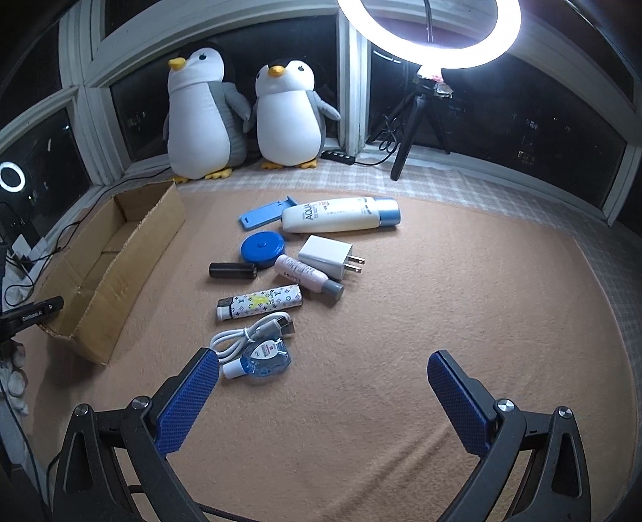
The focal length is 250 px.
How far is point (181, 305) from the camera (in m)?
0.23
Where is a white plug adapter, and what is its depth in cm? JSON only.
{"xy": [328, 256], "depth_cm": 23.8}
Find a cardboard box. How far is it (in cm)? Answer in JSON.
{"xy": [132, 241], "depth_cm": 21.3}
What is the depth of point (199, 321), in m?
0.22
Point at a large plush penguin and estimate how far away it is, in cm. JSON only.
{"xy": [288, 111], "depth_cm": 33.7}
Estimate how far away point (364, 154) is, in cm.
45.5
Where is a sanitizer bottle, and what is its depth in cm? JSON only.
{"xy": [268, 357], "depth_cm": 17.9}
